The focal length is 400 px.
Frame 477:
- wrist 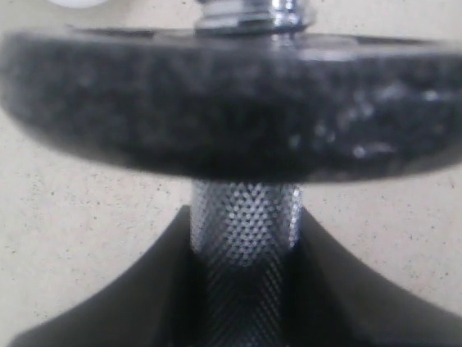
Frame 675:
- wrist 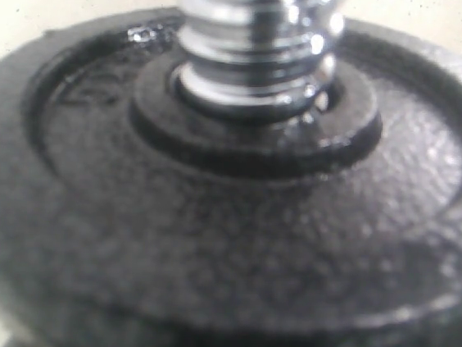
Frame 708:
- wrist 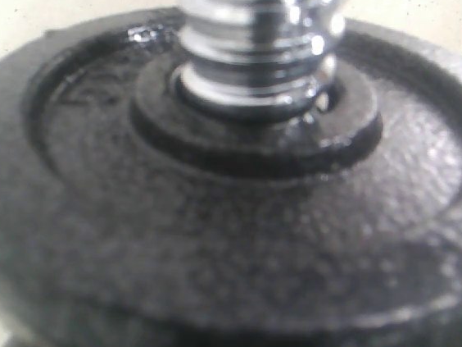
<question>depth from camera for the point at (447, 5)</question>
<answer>0.25 meters</answer>
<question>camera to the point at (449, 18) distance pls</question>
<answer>0.25 meters</answer>
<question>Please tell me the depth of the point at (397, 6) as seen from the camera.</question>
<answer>0.26 meters</answer>
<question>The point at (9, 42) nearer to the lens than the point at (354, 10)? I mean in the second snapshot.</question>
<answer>no</answer>
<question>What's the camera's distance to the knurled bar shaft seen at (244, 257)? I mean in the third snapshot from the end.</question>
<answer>0.09 meters</answer>
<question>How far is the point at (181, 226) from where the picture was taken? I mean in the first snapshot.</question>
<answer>0.11 meters</answer>
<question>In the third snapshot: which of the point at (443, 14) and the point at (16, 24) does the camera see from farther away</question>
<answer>the point at (16, 24)</answer>
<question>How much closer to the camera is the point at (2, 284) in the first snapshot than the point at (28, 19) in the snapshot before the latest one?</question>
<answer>0.09 meters</answer>
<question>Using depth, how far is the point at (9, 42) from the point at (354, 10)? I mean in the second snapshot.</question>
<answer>0.25 meters</answer>
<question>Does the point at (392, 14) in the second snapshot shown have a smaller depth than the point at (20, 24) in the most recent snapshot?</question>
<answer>yes</answer>
